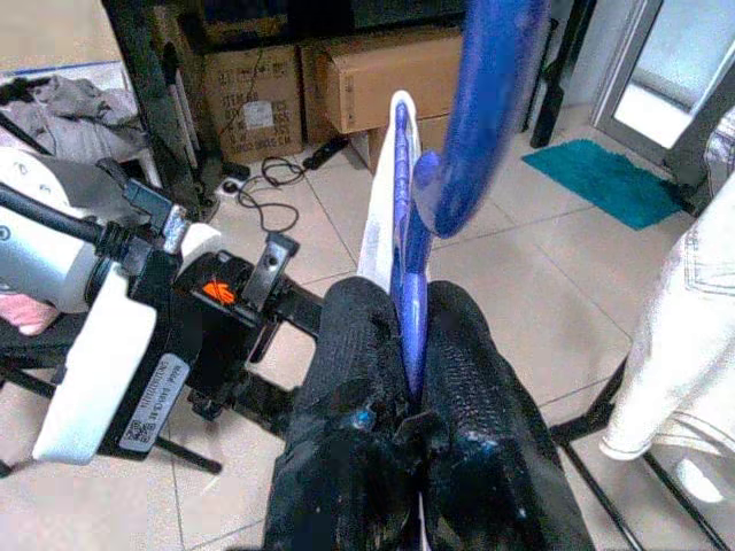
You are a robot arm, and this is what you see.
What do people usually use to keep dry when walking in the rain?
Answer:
An umbrella or raincoat
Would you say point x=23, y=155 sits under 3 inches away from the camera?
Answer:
no
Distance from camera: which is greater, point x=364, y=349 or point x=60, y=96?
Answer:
Point x=60, y=96 is the farther one.
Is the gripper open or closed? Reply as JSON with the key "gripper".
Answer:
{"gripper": "closed"}
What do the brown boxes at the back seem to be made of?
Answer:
Cardboard
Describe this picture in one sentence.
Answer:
Two black gripper fingers hold a shiny blue curved object above a tiled floor, with brown boxes and a teal mat in the background and pale clothing on the right.
